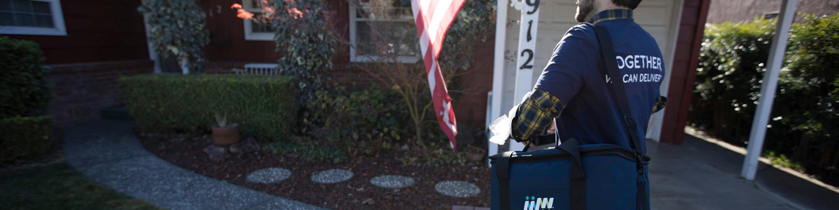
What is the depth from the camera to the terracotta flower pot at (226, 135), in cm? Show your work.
Edges: (211, 135), (240, 135)
Real size parallel to the image plane ≈ 34.5 cm
Size in the image = 240 - 211 = 29 px
Focal length ≈ 380 px
Depth = focal length × real size / size in the image = 380 × 34.5 / 29 = 452.1 cm
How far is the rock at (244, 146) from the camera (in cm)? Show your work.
Edges: (229, 150), (259, 145)
Real size parallel to the image plane ≈ 37.2 cm
Size in the image = √((259 - 229)² + (150 - 145)²) = 30 px
Depth = focal length × real size / size in the image = 380 × 37.2 / 30 = 471.2 cm
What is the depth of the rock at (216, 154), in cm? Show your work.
Edges: (203, 150), (230, 156)
Real size parallel to the image plane ≈ 31.5 cm
Size in the image = √((230 - 203)² + (156 - 150)²) = 28 px
Depth = focal length × real size / size in the image = 380 × 31.5 / 28 = 427.5 cm
